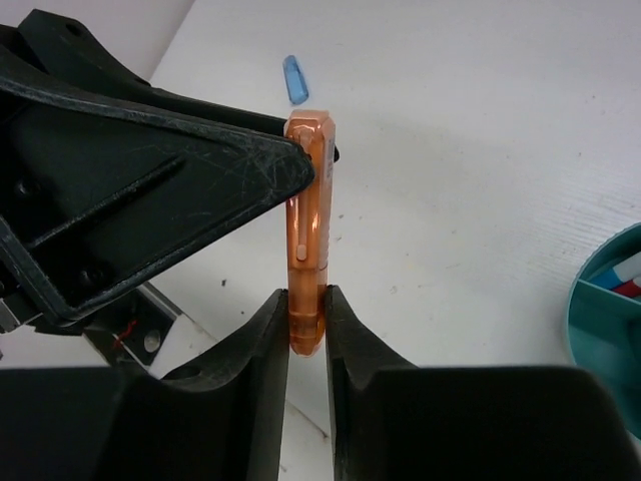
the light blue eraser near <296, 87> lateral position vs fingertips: Left: 2.7 cm
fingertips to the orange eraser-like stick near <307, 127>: 6.5 cm
